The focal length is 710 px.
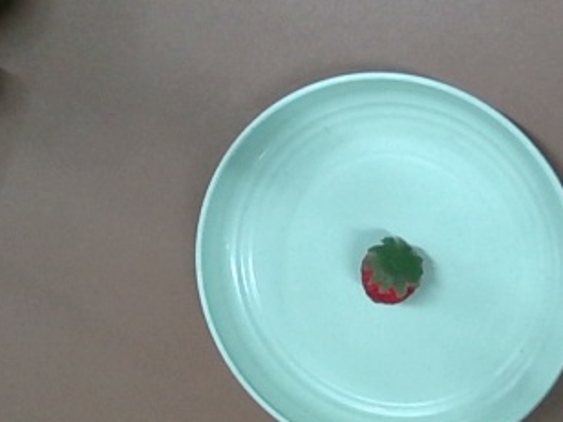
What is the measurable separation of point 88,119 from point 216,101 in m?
0.081

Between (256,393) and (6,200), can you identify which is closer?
(256,393)

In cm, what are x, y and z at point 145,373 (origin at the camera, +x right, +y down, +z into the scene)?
(-8.0, 9.8, 44.1)

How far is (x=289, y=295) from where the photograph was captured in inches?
15.32

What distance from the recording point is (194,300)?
419mm

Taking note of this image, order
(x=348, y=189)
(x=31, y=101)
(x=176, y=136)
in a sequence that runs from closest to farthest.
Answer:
(x=348, y=189) < (x=176, y=136) < (x=31, y=101)

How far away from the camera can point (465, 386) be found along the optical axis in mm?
353

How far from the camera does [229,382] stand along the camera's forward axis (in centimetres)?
42.0

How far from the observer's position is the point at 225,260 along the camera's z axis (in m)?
0.389

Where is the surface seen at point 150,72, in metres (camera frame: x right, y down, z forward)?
(-0.069, -0.075, 0.406)

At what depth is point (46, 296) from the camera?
0.459 meters

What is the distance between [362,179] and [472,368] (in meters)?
0.112

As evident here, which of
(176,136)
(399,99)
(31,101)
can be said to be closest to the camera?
(399,99)

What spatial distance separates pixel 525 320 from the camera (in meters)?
0.336

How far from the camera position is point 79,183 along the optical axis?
436 mm

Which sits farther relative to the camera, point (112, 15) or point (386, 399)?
point (112, 15)

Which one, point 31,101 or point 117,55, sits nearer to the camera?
point 117,55

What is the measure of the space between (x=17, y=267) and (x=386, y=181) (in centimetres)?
24.2

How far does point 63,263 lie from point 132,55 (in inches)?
5.24

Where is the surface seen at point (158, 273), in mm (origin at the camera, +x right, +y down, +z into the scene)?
(-69, 36, 426)

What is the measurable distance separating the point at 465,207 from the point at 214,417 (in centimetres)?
19.9

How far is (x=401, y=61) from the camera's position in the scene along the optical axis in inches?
13.79

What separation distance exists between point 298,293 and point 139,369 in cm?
12.0
